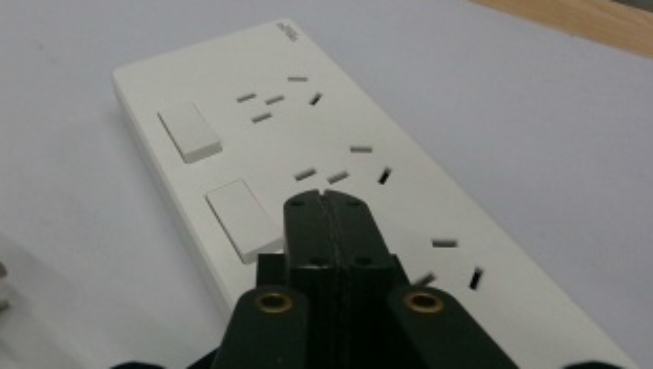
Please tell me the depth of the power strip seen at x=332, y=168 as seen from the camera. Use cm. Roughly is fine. 16 cm.
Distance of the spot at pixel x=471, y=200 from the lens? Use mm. 152 mm.
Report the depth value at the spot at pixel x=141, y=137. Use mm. 160 mm.
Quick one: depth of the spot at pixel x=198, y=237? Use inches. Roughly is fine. 5 in.
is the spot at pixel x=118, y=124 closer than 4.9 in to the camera No.
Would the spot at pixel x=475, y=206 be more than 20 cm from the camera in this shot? No.
